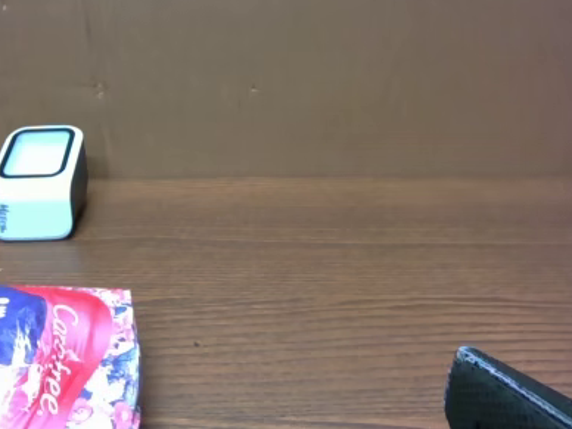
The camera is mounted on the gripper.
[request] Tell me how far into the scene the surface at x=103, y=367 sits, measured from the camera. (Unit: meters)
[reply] around 0.254 meters
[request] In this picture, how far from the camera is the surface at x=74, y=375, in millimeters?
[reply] around 243 millimeters
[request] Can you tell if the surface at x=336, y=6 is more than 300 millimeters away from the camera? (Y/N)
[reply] Y
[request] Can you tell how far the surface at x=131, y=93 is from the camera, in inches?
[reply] around 22.8 inches
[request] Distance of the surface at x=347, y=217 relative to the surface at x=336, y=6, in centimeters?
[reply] around 24.4 centimeters
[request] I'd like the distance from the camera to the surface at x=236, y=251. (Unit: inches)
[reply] around 18.8 inches
